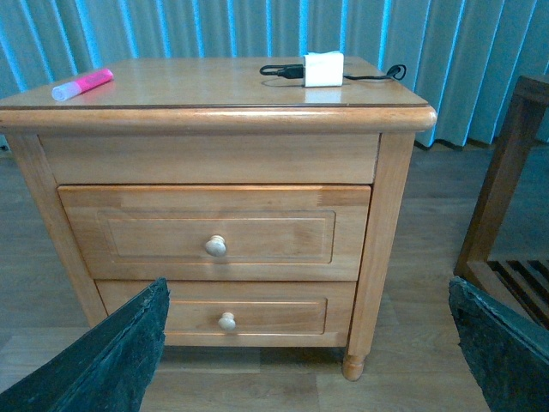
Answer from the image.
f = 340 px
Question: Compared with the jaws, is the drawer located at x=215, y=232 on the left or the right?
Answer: left

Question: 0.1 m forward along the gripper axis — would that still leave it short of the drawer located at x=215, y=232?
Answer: Yep

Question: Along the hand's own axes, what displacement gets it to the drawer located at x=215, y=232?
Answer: 0.085 m to the left, 0.173 m down and 0.288 m forward

